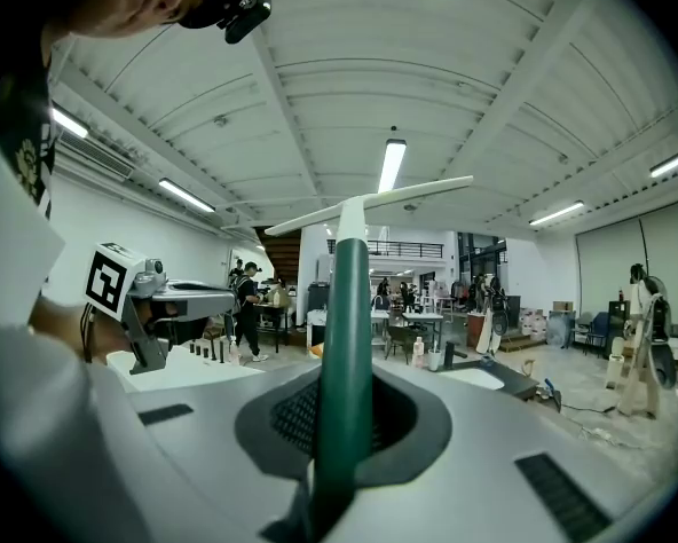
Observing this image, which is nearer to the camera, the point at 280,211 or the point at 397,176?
the point at 397,176

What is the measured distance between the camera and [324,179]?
2511 millimetres

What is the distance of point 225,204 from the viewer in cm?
272.9

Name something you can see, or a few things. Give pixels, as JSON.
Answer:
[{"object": "handle", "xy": [348, 351]}, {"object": "blade", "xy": [368, 206]}]

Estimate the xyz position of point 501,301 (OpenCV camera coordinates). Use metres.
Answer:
(3.130, 0.600, 2.553)

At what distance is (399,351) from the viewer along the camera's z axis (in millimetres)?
3189

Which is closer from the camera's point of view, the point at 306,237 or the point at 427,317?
the point at 427,317

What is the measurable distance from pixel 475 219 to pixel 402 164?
2630mm

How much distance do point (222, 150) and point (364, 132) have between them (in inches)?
70.78

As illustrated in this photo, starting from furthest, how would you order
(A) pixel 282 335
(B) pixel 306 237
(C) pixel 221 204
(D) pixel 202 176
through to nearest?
(B) pixel 306 237
(A) pixel 282 335
(C) pixel 221 204
(D) pixel 202 176

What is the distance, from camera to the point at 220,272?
4.619 m

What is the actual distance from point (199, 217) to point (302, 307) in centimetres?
343.5

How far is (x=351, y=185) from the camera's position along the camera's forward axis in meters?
2.637

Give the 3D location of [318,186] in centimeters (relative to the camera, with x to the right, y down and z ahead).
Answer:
(-33.6, -138.9, 264.2)

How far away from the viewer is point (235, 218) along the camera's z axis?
3900mm

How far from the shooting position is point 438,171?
2000mm

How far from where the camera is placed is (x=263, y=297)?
353.3cm

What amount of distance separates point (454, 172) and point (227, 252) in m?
5.815
